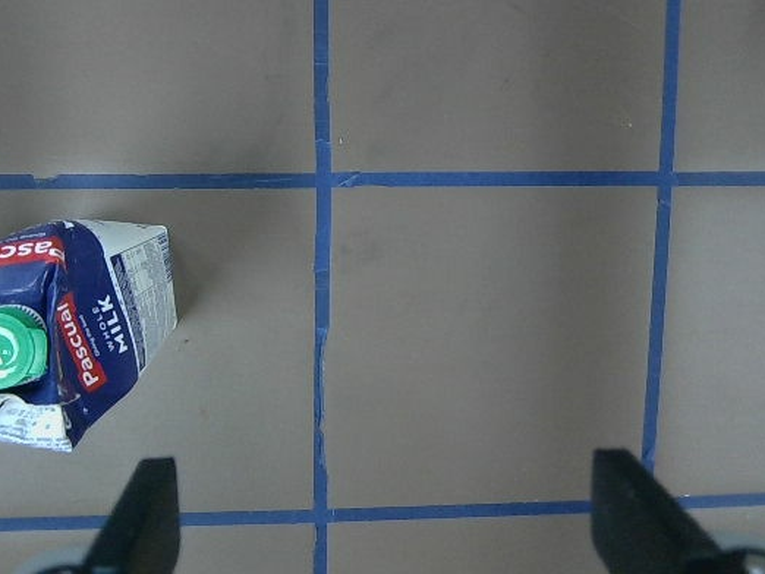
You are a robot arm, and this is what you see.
Can you see the milk? Return a boolean.
true

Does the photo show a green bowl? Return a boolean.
false

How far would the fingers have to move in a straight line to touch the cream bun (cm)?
cream bun not visible

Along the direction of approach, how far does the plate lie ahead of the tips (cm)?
not in frame

